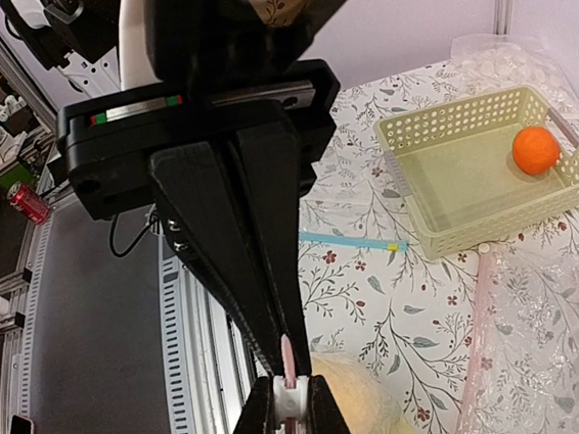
> How far away does point (413, 144) sit from the point where this was shot? (Unit: inches)
20.7
> How far away does point (376, 248) sit from the point where this was shot? (Unit: inches)
18.6
> How far away does point (464, 25) sit from the point where this was shot? (Unit: inches)
25.6
> How far away does point (152, 112) sit from the point where this was shot? (Unit: inches)
3.8
